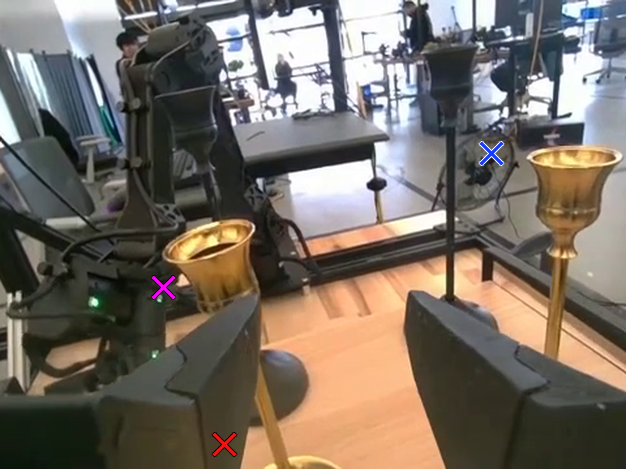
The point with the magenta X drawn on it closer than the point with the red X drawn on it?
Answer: no
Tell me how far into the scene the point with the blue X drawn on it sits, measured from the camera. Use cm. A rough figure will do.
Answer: 263
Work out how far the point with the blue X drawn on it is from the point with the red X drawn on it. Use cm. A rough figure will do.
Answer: 285
